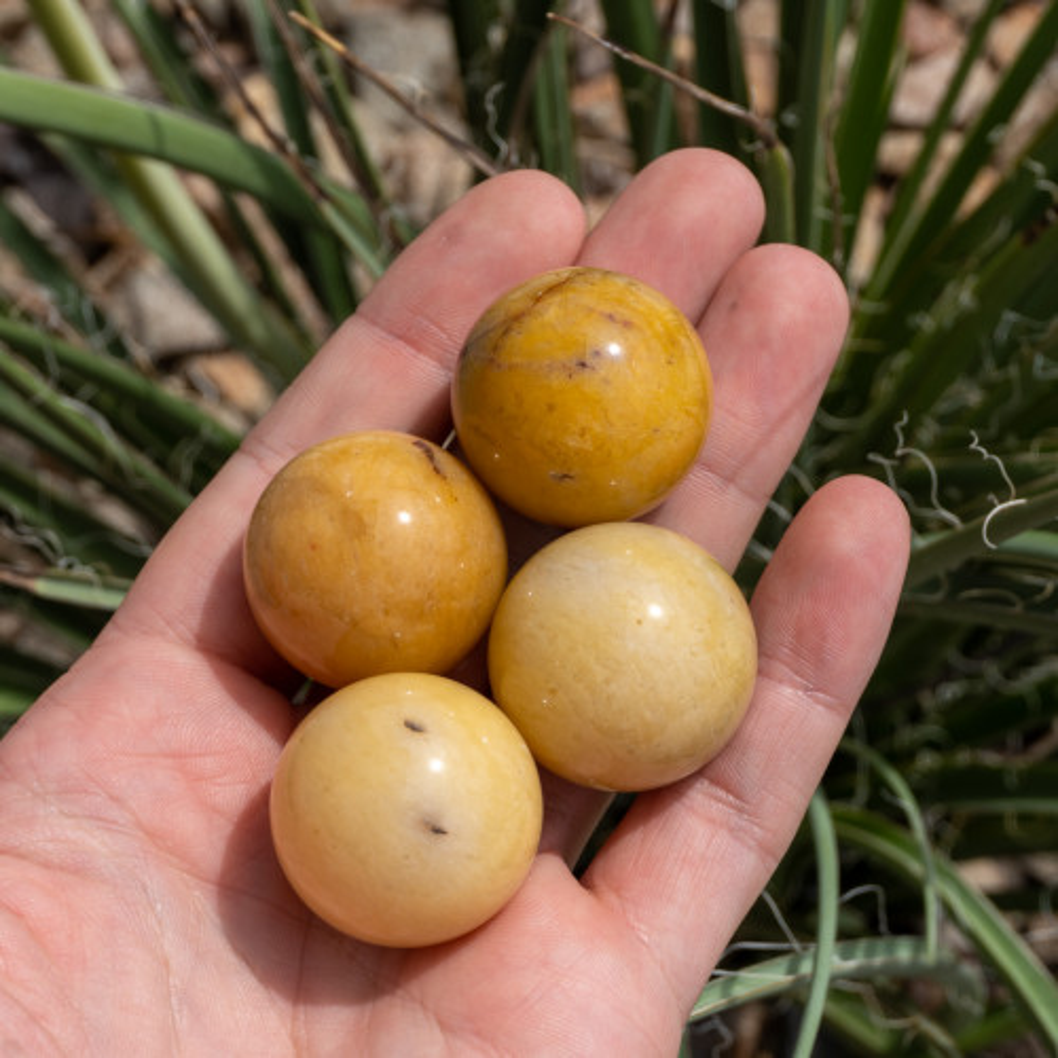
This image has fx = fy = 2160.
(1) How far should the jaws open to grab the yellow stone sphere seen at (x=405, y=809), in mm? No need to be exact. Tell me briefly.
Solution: 31 mm, roughly.
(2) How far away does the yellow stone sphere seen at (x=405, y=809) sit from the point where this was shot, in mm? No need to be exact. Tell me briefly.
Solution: The camera is 245 mm from the yellow stone sphere seen at (x=405, y=809).
